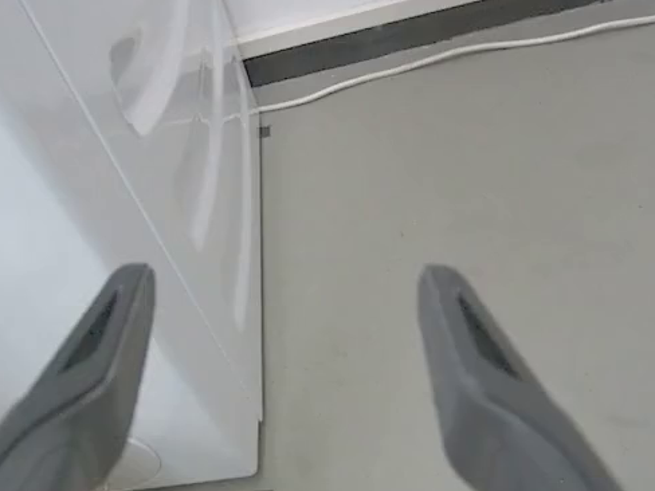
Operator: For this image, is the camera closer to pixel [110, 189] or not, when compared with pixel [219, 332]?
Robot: Yes
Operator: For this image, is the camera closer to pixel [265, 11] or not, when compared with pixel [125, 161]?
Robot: No
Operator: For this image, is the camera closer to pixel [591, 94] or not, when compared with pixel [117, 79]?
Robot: No
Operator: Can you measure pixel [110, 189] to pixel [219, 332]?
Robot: 16.6 centimetres
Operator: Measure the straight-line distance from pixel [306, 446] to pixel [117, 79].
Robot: Roughly 31.9 centimetres in a straight line.
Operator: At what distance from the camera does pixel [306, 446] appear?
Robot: Approximately 52.1 centimetres.
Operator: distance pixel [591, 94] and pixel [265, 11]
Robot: Best guess: 37.4 centimetres.
